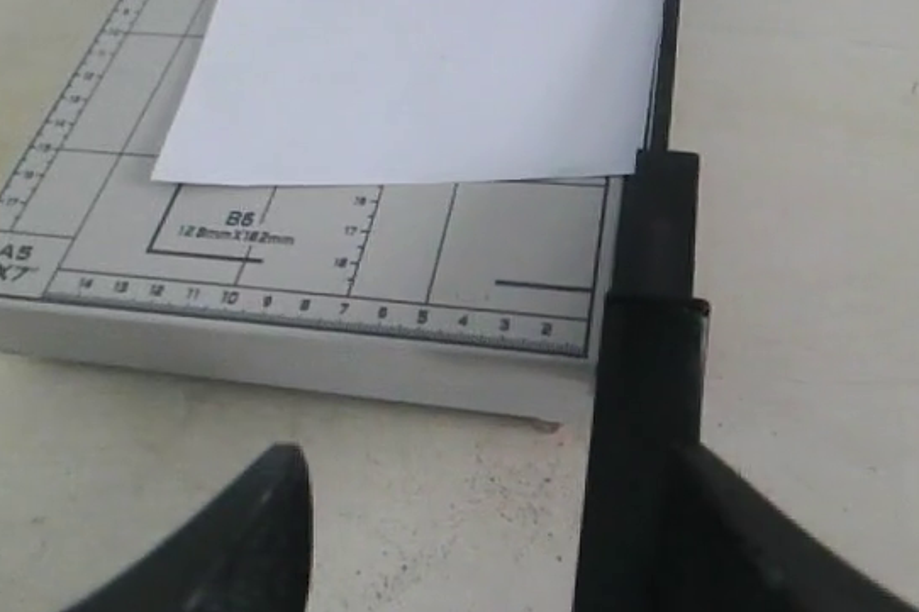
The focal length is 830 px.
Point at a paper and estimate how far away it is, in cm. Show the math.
Pixel: (409, 61)
Edges: (194, 71), (655, 52)
Apparent size = sqrt((655 - 194)**2 + (71 - 52)**2) = 461 px
Physical size ~ 13.8 cm
Distance from the camera = focal length * physical size / apparent size = 830 * 13.8 / 461 = 24.8 cm
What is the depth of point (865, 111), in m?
0.27
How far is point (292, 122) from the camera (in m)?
0.24
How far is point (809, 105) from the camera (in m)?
0.27
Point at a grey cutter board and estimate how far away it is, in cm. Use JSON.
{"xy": [453, 297], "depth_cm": 20.0}
